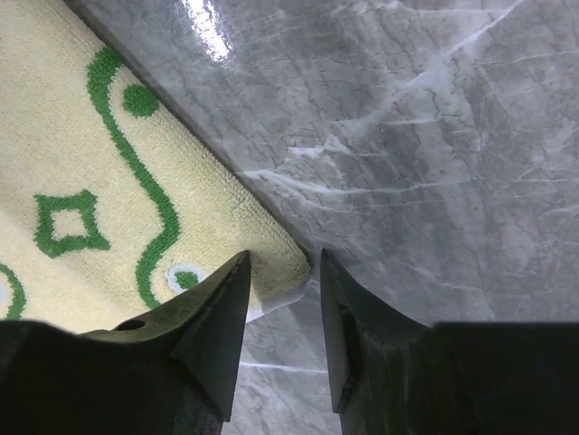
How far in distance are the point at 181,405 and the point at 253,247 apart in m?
0.085

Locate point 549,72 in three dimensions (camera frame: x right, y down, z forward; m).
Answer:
(0.076, -0.043, 0.105)

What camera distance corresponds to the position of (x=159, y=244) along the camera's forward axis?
155 millimetres

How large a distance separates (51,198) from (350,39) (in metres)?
0.141

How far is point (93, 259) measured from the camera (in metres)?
0.165

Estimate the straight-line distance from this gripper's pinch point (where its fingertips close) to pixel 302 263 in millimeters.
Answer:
8

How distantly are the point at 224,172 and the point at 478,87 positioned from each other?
0.093 metres

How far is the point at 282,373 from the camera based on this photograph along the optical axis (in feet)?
0.614

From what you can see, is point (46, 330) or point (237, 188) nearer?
point (46, 330)

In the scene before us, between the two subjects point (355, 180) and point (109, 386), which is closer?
point (109, 386)

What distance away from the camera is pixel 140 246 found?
15.7cm

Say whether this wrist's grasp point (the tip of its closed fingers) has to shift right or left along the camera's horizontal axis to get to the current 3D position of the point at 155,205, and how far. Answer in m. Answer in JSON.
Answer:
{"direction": "left", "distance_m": 0.053}

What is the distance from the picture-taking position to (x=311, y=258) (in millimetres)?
151

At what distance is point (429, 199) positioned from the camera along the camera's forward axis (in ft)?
0.426

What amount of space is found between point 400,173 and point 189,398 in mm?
97

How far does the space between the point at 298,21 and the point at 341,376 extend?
0.104 metres

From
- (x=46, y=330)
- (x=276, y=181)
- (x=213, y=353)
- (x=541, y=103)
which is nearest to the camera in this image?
(x=46, y=330)

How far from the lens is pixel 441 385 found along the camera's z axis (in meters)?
0.034

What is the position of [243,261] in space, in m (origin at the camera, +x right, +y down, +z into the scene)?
(-0.020, 0.017, 0.134)

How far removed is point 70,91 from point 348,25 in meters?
0.104

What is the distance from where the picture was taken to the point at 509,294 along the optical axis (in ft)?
0.460

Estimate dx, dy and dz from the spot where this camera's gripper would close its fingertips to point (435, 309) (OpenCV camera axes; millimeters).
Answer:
(64, 21, 1)

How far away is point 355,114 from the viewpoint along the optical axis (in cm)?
12.2

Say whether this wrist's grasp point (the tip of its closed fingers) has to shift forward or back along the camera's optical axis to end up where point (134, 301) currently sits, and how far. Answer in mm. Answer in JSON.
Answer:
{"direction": "forward", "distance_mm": 23}

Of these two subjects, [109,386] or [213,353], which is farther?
[213,353]

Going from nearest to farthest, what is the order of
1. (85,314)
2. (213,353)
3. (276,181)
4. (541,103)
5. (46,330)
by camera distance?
(46,330) → (213,353) → (541,103) → (276,181) → (85,314)

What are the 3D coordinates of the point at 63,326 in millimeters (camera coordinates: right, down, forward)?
(-127, 61, 192)
